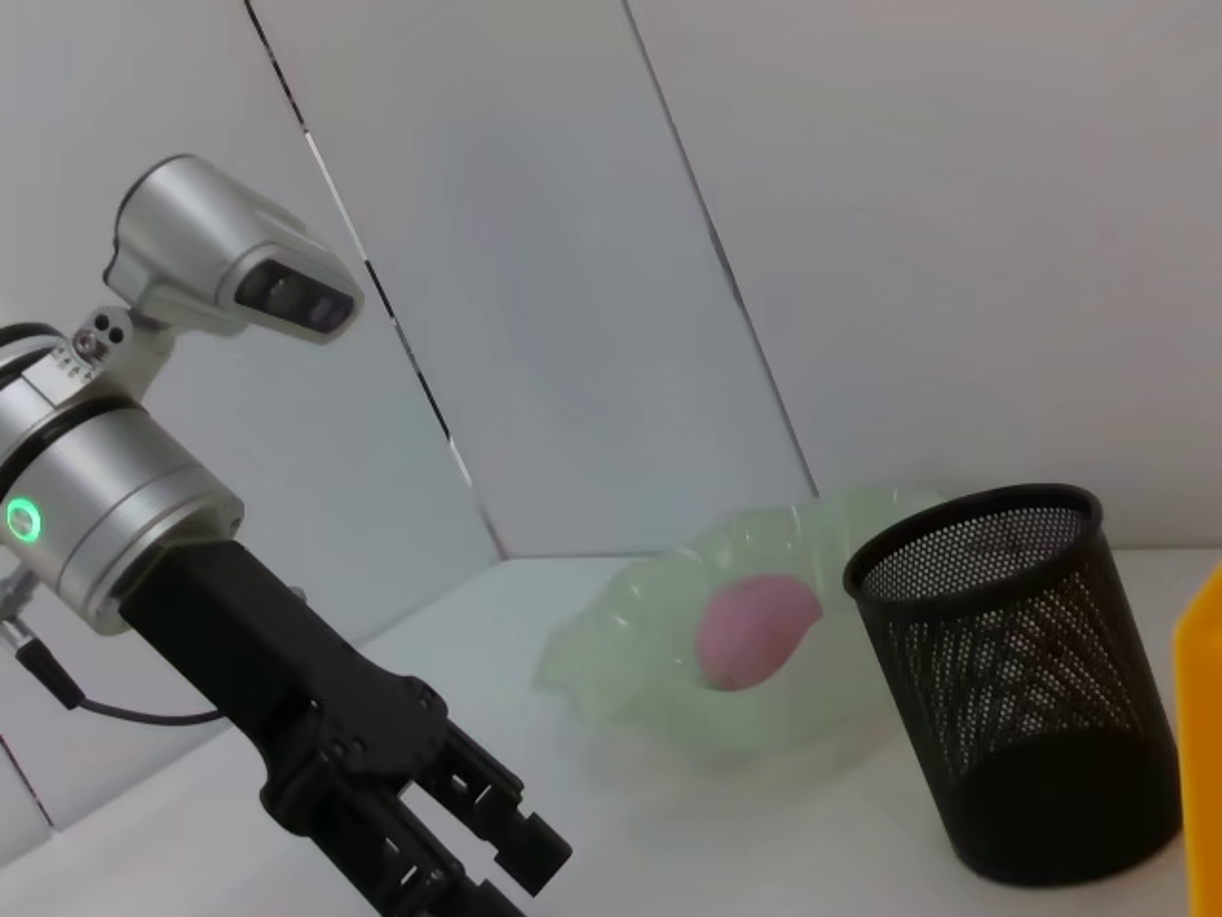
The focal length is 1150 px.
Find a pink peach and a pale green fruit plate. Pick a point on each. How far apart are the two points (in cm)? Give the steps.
Pink peach: pixel (755, 627), depth: about 55.0 cm
Pale green fruit plate: pixel (642, 660), depth: about 59.8 cm
Offset in the image plane: about 5.8 cm
Depth offset = 59.8 - 55.0 = 4.8 cm
Distance = sqrt(offset in the image plane^2 + depth offset^2) = sqrt(5.8^2 + 4.8^2) = 7.5 cm
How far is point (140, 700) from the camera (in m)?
0.859
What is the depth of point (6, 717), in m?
0.812
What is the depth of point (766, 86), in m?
0.590
